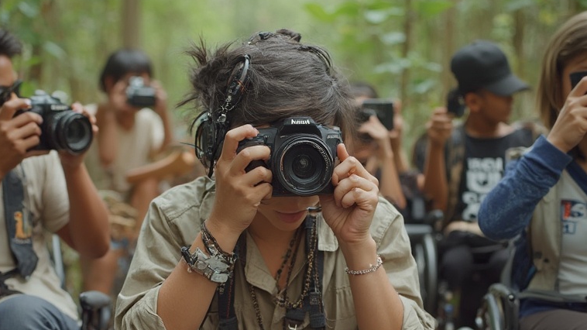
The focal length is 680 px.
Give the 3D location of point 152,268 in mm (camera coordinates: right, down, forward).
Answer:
(-377, 276, 1804)

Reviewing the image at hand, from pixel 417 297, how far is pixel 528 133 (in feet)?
7.46

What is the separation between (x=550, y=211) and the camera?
2374 mm

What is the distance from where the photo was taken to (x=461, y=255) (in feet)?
12.3

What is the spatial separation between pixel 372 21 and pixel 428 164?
2.24m

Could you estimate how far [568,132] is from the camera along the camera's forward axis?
216 centimetres

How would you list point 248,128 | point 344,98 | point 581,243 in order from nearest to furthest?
point 248,128, point 344,98, point 581,243

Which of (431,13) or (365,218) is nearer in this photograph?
(365,218)

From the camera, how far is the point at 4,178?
246 centimetres

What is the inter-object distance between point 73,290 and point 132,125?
1318mm

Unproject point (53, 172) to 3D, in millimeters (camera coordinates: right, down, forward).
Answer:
(-945, 29, 2666)

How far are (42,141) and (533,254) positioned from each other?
177 cm

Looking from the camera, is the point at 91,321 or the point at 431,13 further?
the point at 431,13

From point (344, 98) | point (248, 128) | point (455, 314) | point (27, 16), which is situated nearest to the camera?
point (248, 128)

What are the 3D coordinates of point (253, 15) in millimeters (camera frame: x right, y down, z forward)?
(-1038, -3897, 17706)

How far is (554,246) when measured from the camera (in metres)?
2.34

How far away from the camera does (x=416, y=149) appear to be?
4671mm

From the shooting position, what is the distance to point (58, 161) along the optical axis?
2.75 meters

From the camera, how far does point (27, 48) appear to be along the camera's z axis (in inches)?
259

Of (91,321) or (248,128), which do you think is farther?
(91,321)

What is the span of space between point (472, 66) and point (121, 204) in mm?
2603

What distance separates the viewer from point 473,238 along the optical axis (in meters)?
3.74

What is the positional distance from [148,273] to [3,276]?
82 cm
